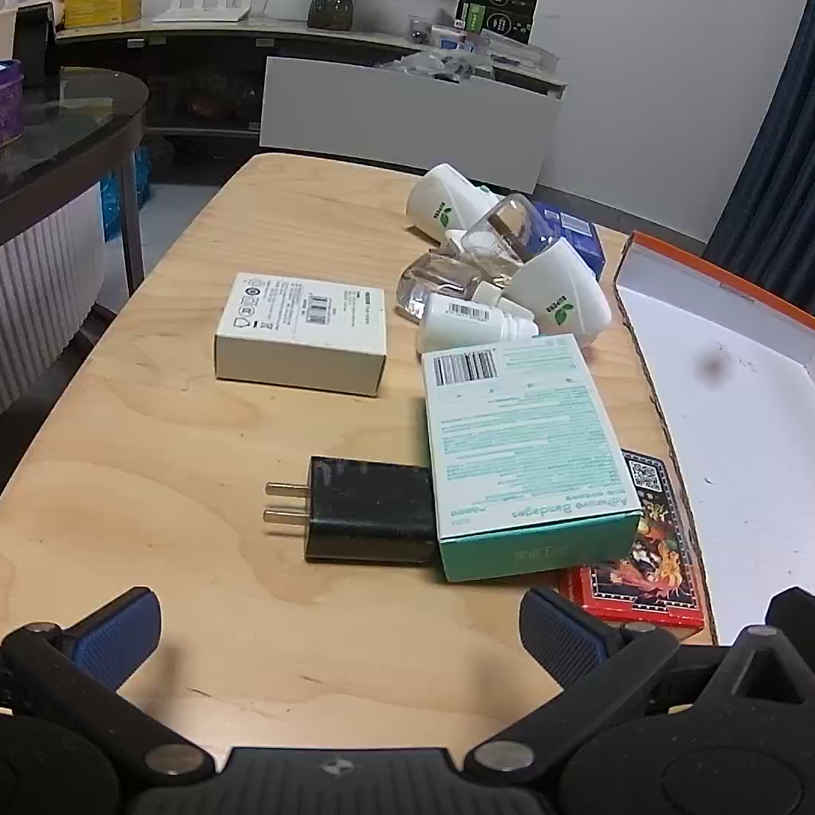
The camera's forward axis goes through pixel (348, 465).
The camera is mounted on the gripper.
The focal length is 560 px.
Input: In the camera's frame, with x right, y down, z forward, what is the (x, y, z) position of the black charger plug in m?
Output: [0.009, 0.015, 0.190]
